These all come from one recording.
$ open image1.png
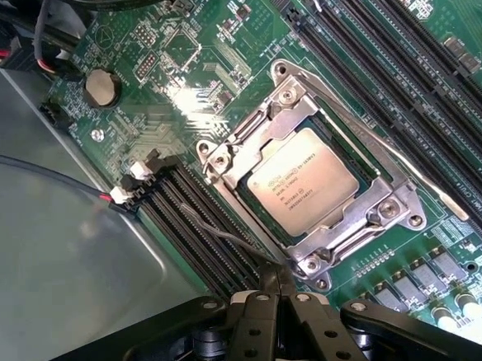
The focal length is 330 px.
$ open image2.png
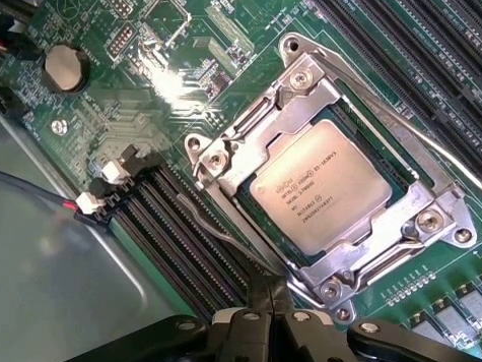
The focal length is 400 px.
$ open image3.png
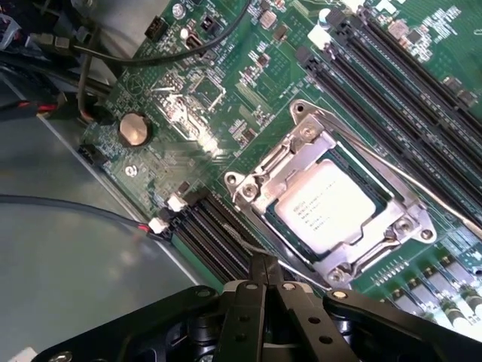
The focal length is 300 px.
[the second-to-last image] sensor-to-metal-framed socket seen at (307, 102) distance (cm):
14.6
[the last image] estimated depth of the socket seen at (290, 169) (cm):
16.2
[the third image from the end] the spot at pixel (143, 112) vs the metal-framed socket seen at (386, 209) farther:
spot at pixel (143, 112)
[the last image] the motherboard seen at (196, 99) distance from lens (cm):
17.6
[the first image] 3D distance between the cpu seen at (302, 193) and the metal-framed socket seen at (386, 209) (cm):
3.9
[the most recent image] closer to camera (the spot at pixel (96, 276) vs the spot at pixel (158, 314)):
spot at pixel (158, 314)
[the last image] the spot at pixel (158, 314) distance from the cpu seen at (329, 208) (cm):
10.5
